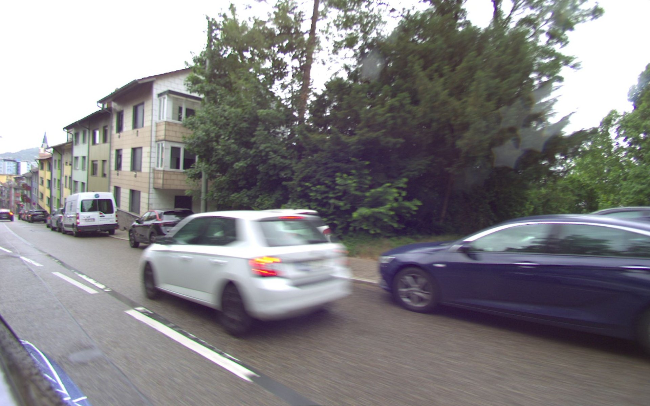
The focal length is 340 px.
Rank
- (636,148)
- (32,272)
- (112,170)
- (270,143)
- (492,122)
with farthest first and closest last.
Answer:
(636,148), (112,170), (270,143), (492,122), (32,272)

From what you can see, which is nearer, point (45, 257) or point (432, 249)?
point (432, 249)

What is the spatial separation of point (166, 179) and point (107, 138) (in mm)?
12098

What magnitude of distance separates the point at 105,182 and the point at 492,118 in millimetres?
28791

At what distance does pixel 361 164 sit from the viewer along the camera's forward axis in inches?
387

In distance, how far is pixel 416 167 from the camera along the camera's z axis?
34.5 ft

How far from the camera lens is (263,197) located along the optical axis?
13934mm

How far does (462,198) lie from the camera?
18152mm

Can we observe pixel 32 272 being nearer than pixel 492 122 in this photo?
Yes

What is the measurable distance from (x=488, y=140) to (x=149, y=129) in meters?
18.4

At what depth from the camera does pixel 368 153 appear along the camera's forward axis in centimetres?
1098

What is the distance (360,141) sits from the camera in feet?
31.6

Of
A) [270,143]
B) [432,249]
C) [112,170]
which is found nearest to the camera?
[432,249]

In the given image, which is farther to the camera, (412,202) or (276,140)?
(276,140)

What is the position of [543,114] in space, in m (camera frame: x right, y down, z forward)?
(7.23, -2.73, 10.92)

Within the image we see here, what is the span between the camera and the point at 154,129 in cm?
2001

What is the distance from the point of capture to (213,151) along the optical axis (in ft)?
48.8

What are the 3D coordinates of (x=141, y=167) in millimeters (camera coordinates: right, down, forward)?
(-11438, -2104, 21608)

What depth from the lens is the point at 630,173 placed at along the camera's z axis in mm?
32658

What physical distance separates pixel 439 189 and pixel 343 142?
285 inches

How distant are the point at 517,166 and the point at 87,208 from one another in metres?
21.3

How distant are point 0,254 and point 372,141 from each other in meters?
13.3

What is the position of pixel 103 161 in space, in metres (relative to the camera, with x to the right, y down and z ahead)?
(-18.11, -3.26, 28.22)
